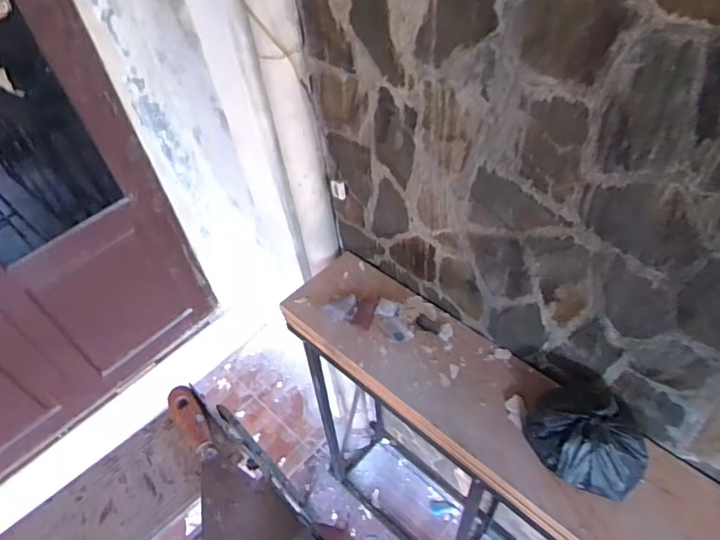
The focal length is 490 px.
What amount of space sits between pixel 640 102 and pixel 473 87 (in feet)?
0.964

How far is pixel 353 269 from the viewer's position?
1.564 m

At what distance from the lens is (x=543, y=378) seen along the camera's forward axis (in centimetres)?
129.9

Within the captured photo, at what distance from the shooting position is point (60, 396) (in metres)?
2.160

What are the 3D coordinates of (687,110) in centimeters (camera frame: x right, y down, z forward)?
(45.7, -22.3, 68.2)

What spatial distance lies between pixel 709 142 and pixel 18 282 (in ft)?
6.887

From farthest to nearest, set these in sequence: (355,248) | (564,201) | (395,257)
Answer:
1. (355,248)
2. (395,257)
3. (564,201)

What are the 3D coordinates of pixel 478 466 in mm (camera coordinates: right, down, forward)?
(278, 460, 1146)

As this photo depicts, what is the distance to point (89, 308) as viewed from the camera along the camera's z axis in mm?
2114

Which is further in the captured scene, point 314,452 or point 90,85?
point 314,452

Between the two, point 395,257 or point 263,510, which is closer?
point 263,510

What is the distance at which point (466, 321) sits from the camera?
4.513 feet

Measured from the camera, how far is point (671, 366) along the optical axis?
101.2 cm

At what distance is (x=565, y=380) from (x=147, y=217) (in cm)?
174.9

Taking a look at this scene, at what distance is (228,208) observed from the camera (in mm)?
2357

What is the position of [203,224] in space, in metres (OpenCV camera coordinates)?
(-0.746, -0.218, 2.333)

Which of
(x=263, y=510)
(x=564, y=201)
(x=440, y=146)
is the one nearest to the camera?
(x=263, y=510)

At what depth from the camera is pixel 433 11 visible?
0.863 metres

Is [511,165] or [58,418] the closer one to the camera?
[511,165]

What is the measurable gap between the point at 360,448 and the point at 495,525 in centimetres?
69.1

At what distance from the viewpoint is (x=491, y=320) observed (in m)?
1.293

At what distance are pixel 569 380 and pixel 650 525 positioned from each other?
1.131 ft

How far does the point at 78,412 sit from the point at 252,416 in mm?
816
